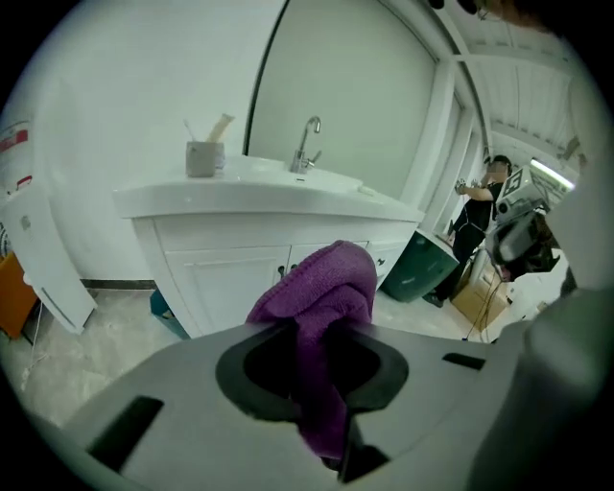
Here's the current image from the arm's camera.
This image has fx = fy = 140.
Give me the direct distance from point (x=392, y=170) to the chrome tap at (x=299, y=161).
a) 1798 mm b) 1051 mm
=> b
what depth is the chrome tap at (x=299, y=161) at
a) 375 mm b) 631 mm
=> b
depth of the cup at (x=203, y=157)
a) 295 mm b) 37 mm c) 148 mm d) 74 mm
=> a
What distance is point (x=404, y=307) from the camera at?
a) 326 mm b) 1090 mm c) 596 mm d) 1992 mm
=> b
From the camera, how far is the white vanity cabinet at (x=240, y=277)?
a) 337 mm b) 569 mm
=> a
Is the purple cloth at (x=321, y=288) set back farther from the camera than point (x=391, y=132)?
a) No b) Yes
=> a
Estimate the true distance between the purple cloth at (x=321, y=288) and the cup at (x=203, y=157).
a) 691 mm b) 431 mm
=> b
